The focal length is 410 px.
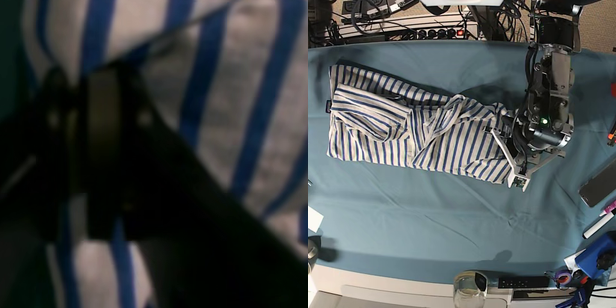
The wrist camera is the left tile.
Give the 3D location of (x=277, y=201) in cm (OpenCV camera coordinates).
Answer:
(4.4, 1.7, 15.9)

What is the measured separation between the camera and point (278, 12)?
143 millimetres

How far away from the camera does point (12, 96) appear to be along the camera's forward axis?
0.149 metres

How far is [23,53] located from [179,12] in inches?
2.43

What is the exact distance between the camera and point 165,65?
13.7 cm

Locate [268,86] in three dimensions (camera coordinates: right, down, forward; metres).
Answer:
(0.038, -0.024, 0.146)

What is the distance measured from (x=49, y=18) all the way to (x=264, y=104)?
0.080 meters

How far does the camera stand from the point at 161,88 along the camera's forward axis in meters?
0.140

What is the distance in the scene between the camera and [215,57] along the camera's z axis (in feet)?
0.457

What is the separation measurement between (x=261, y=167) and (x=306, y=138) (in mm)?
19

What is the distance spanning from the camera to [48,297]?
164mm

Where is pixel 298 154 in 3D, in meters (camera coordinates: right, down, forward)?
(0.050, 0.000, 0.155)

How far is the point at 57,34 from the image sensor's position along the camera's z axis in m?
0.107

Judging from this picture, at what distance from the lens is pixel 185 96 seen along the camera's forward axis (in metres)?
0.142

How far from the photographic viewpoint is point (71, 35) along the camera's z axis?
0.107m
